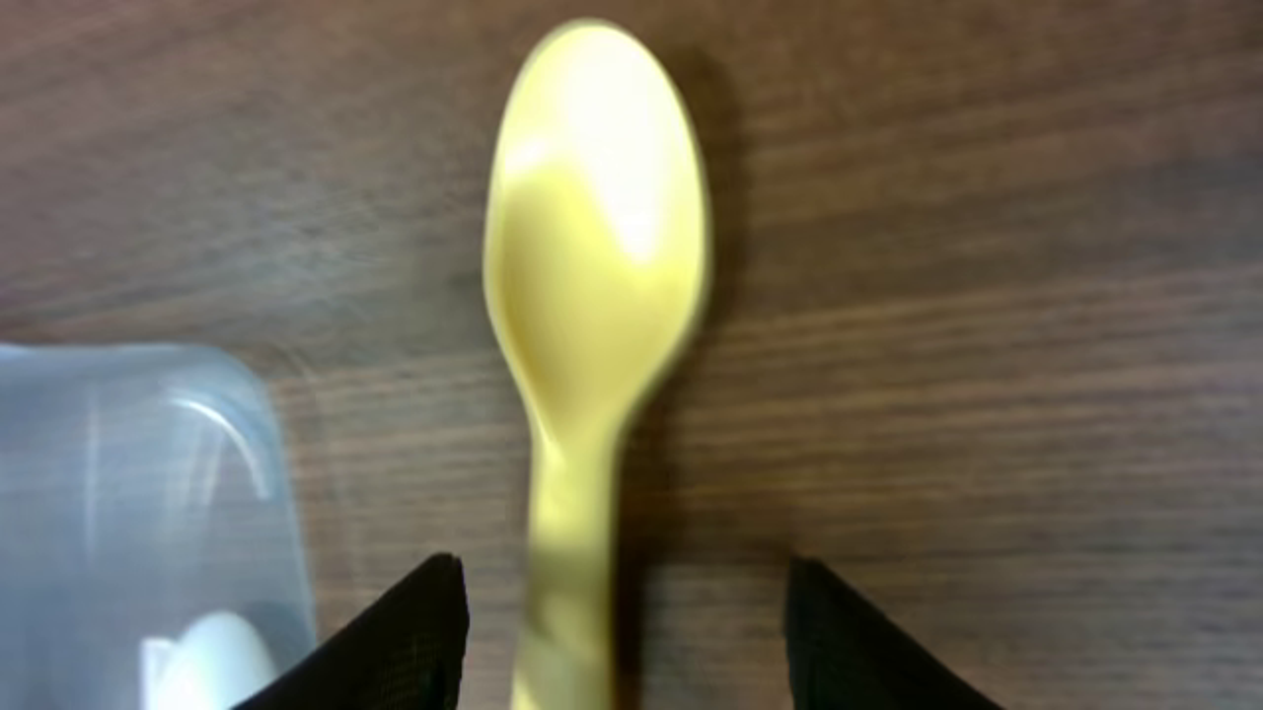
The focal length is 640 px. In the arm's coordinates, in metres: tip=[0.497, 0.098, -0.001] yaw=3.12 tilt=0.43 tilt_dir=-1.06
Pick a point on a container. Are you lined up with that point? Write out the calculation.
Container: at (150, 535)
Where the gripper would land: (624, 587)
Gap right in the picture ≈ -0.100 m
Gap up in the picture ≈ -0.004 m
Picture right, in the arm's axes = (cos(yaw), sin(yaw)) = (cos(3.12), sin(3.12)) = (-1.000, 0.022)
Picture up, in the arm's axes = (-sin(yaw), cos(yaw)) = (-0.022, -1.000)
Move = gap right × picture right + gap up × picture up = -0.100 × (-1.000, 0.022) + (-0.004) × (-0.022, -1.000) = (0.100, 0.002) m
New position = tip + move = (0.497, 0.098) + (0.100, 0.002) = (0.597, 0.100) m
Distance to move = √(0.100² + 0.002²) = 0.100 m
Lined up (within 0.02 m)? 0.100 ≥ 0.02, so no
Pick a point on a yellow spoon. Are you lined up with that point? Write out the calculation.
Yellow spoon: at (598, 217)
Where the gripper would land: (624, 587)
Gap right in the picture ≈ -0.003 m
Gap up in the picture ≈ 0.053 m
Picture right, in the arm's axes = (cos(yaw), sin(yaw)) = (cos(3.12), sin(3.12)) = (-1.000, 0.022)
Picture up, in the arm's axes = (-sin(yaw), cos(yaw)) = (-0.022, -1.000)
Move = gap right × picture right + gap up × picture up = -0.003 × (-1.000, 0.022) + 0.053 × (-0.022, -1.000) = (0.002, -0.053) m
New position = tip + move = (0.497, 0.098) + (0.002, -0.053) = (0.499, 0.045) m
Distance to move = √(0.002² + (-0.053)²) = 0.053 m
Lined up (within 0.02 m)? 0.053 ≥ 0.02, so no
